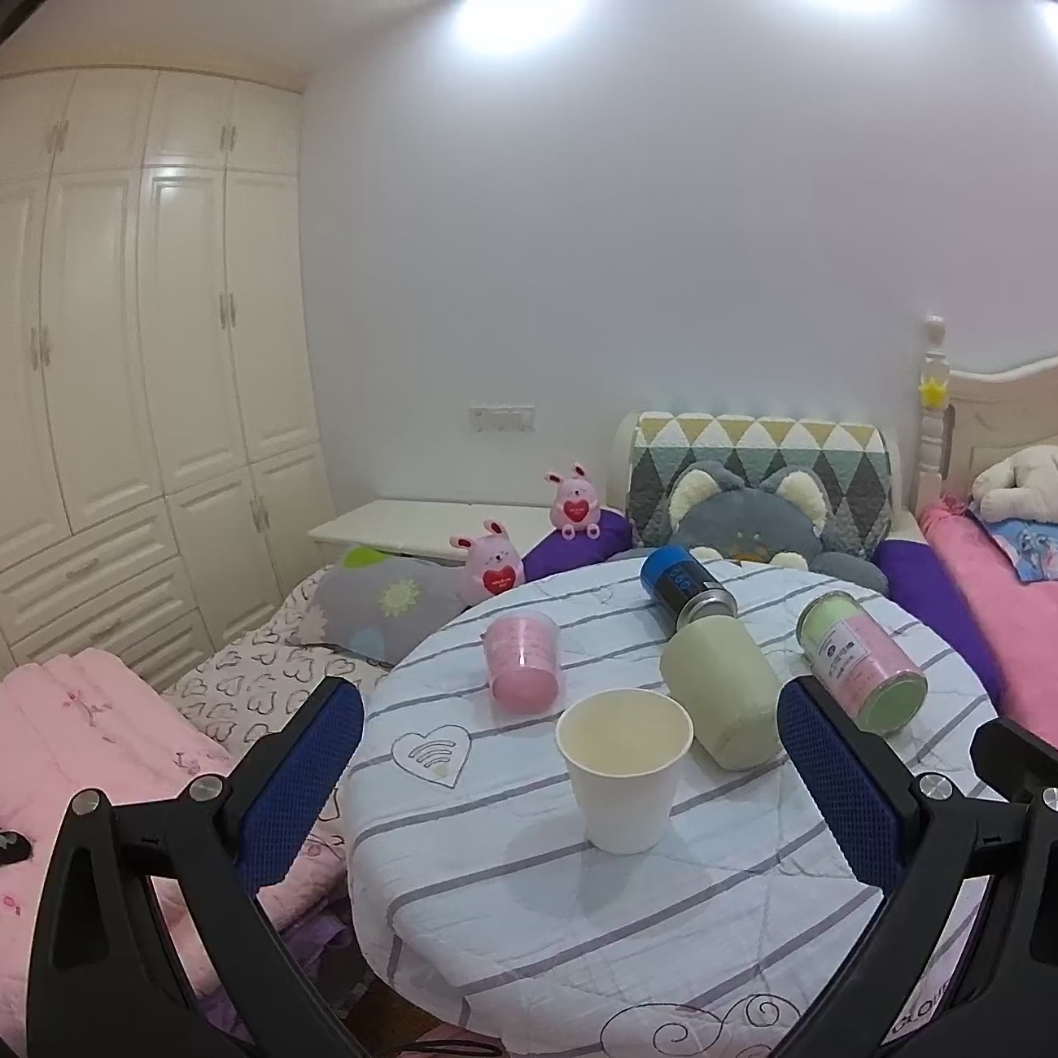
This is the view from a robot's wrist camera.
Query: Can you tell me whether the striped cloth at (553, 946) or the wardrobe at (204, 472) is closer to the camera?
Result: striped cloth
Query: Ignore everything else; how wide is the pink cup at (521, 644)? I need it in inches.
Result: 2.2
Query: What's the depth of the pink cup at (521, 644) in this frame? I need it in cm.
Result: 39.2
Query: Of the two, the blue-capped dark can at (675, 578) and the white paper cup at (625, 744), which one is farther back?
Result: blue-capped dark can
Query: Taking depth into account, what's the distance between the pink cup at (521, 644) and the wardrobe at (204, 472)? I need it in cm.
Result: 172.2
